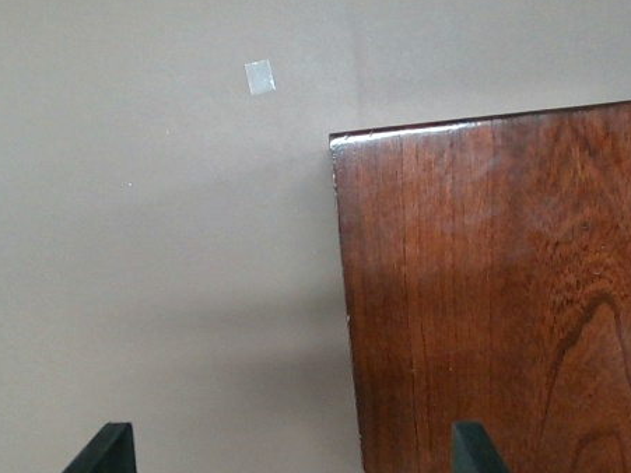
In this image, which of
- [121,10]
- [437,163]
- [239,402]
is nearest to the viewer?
[437,163]

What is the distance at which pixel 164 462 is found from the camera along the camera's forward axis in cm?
57.0

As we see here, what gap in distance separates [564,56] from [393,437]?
1.284 feet

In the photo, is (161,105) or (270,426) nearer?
(161,105)

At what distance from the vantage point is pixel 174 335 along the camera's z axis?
1.819 feet

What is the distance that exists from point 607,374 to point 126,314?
43.5 cm

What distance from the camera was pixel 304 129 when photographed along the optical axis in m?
0.529

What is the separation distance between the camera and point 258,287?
54.7 cm

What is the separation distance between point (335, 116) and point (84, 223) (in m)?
0.272

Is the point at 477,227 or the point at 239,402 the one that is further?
the point at 239,402

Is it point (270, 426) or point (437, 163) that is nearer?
point (437, 163)

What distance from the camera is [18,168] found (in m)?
0.538

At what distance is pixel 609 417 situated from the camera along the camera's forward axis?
0.341 m

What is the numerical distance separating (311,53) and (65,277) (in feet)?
1.097

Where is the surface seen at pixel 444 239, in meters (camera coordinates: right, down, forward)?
(0.077, 0.002, 0.329)

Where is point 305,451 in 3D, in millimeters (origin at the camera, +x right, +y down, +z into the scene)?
(-10, 228, 566)

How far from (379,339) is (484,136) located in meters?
0.137

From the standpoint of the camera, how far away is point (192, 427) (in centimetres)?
56.5

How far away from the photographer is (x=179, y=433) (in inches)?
22.30

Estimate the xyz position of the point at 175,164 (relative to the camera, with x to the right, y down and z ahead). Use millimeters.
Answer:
(-138, -71, 535)

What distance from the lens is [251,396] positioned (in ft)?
1.839

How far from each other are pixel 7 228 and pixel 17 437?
228 mm

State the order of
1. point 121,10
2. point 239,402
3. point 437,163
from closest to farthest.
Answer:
point 437,163 < point 121,10 < point 239,402
